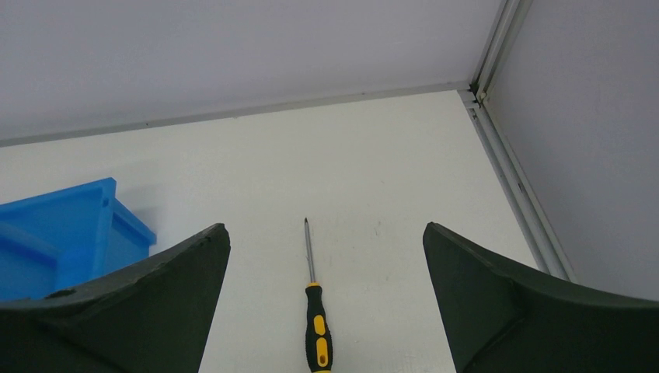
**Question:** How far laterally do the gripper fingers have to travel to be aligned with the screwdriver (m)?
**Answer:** left 0.014

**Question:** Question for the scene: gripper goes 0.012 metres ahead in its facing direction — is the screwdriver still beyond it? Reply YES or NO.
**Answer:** YES.

